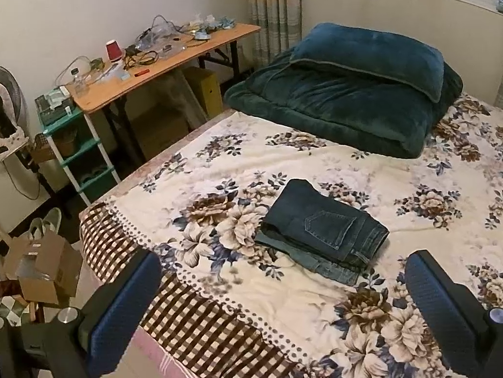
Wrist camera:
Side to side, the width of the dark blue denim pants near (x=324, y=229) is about 21.6 cm.
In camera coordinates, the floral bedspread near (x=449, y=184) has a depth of 99.4 cm.
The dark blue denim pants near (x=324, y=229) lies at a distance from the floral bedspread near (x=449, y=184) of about 56.2 cm.
